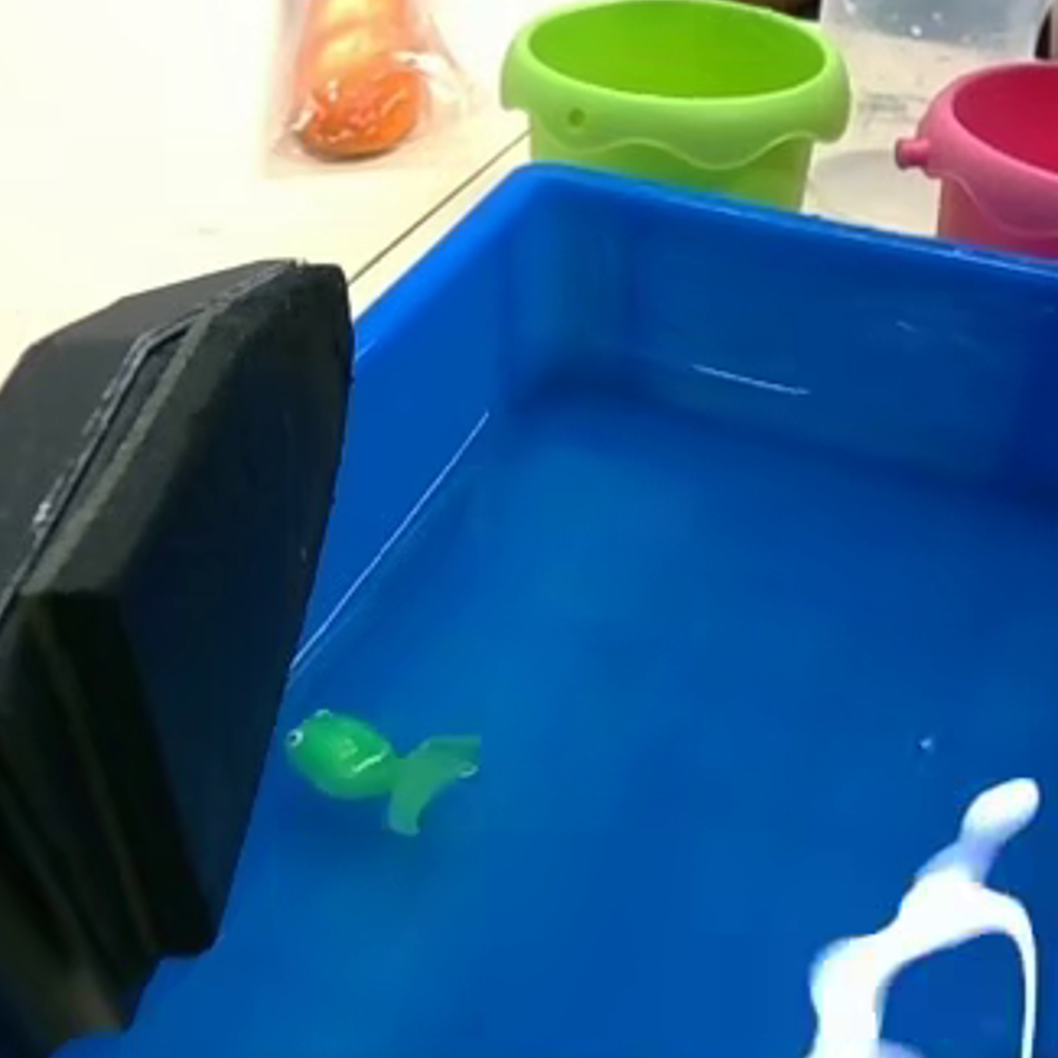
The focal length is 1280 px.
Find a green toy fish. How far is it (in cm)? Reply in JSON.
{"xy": [343, 753], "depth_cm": 24.1}
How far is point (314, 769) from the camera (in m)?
0.24
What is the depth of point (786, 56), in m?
0.43
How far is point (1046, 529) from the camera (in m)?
0.34
